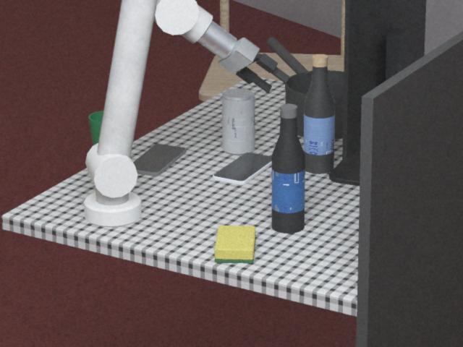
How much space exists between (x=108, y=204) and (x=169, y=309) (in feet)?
5.36

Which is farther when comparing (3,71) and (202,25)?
(3,71)

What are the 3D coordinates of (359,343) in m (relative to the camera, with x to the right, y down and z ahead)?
(0.212, 0.281, 2.772)

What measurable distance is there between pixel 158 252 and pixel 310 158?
466mm

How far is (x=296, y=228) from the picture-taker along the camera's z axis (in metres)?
3.02

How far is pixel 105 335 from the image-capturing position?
4.51m

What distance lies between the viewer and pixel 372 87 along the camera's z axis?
10.306 ft

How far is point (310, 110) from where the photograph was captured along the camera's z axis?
127.47 inches

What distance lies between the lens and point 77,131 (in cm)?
597.1

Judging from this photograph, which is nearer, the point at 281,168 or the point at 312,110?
the point at 281,168

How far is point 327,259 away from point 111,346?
1.64 meters

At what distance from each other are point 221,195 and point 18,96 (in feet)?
10.68

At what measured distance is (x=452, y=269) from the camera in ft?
10.01

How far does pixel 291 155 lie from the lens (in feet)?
9.72

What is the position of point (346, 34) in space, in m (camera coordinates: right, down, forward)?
(0.203, -0.245, 2.953)

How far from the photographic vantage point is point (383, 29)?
3.16 meters

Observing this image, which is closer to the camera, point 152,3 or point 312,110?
point 152,3
